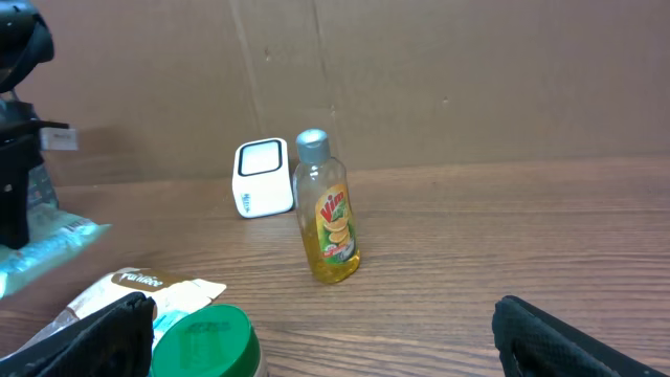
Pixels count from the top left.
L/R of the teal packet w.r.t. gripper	Left
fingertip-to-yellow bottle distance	0.248 m
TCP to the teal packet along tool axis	0.224 m
